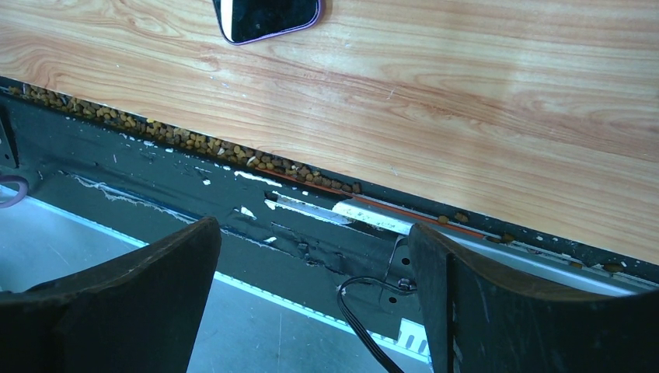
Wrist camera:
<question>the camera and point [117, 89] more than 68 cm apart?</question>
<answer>no</answer>
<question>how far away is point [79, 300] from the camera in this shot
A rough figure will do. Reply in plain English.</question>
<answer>Maybe 7 cm.</answer>
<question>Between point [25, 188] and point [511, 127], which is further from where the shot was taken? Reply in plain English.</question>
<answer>Farther: point [25, 188]</answer>
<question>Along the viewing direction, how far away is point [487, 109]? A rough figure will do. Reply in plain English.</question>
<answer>19 cm.</answer>
